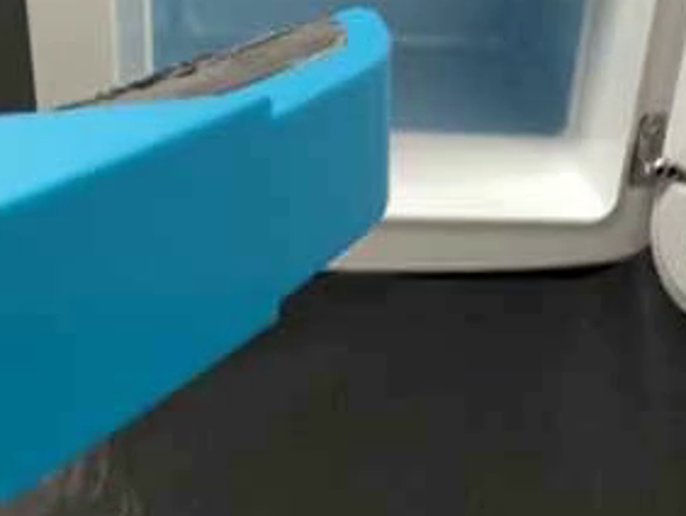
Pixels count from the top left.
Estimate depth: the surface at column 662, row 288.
17.5 in.
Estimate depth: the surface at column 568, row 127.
19.9 in.
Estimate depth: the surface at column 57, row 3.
15.3 in.
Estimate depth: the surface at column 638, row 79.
16.6 in.
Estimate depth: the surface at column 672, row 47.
16.2 in.
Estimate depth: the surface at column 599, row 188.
18.1 in.
